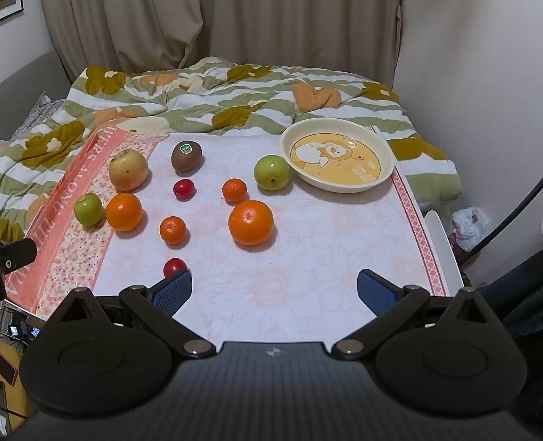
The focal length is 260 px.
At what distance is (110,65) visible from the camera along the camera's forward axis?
3.869 ft

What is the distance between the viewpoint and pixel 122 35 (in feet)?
3.337

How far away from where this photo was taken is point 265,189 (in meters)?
0.391

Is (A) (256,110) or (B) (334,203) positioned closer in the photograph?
(B) (334,203)

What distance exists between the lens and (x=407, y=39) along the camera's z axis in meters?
0.962

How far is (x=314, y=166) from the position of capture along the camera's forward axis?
0.427m

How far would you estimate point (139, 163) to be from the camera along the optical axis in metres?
0.383

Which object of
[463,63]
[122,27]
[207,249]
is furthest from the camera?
[122,27]

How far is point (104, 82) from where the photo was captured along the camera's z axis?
0.909 meters

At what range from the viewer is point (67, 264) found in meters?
0.306

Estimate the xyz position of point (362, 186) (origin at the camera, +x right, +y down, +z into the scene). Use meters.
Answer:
(0.131, -0.048, 0.358)

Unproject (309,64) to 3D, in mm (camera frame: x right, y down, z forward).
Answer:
(225, -930, 1339)

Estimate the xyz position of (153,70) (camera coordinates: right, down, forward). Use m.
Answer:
(-0.702, -0.881, 1.240)

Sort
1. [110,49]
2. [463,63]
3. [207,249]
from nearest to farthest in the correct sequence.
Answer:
[207,249], [463,63], [110,49]

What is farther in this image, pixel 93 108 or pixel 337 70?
pixel 337 70

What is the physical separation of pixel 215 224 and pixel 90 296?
0.289 metres

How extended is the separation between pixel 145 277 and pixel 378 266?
0.304 m

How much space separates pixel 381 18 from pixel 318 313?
1.564 meters

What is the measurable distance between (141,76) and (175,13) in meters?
0.402

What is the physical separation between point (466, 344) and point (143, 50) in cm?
166.7

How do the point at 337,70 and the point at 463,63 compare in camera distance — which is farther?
the point at 337,70

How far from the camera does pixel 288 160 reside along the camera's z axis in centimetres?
38.7

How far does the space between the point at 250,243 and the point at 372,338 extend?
0.880ft
